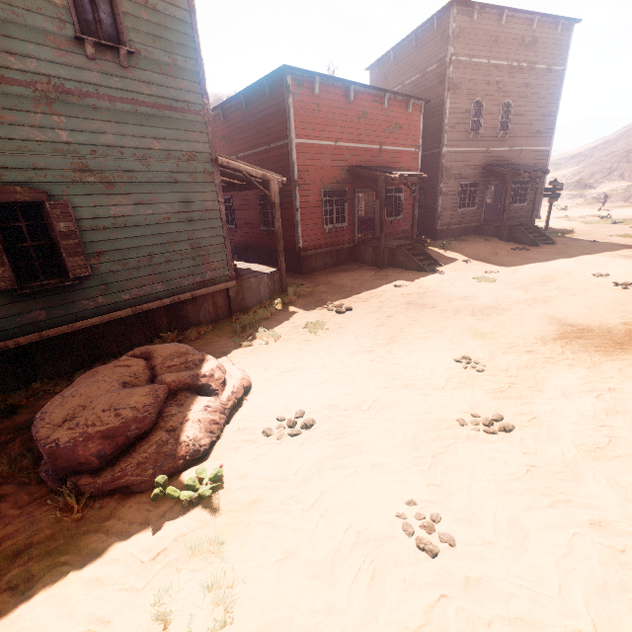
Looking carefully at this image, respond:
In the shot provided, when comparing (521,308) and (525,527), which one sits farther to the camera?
(521,308)

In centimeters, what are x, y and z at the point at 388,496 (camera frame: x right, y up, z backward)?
(74, -184, -322)

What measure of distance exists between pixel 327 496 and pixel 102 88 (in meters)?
7.78

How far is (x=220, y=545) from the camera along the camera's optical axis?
9.04 feet

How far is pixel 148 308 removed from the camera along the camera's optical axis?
7.14 metres

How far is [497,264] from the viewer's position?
43.1ft

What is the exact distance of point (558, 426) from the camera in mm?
4277

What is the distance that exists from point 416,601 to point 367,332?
5.51 metres

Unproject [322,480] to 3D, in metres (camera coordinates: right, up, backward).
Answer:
(0.07, -1.81, -3.48)

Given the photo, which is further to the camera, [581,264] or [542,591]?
[581,264]

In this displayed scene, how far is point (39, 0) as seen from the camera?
5.05 meters

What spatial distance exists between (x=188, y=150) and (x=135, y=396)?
5889 mm

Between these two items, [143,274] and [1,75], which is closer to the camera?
[1,75]

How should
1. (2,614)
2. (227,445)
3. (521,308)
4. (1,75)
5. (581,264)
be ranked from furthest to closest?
(581,264) > (521,308) > (1,75) > (227,445) > (2,614)

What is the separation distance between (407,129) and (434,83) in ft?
13.7

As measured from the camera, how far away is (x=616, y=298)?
8.37m

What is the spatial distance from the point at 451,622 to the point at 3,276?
741 cm

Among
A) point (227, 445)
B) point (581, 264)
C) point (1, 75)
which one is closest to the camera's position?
point (227, 445)

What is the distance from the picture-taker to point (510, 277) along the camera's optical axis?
1090 cm

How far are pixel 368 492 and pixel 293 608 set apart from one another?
1.29m

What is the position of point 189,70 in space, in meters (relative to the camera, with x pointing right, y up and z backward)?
(-2.80, 5.41, -6.96)

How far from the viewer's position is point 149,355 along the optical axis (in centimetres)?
502

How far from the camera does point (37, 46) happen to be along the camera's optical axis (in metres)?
5.13
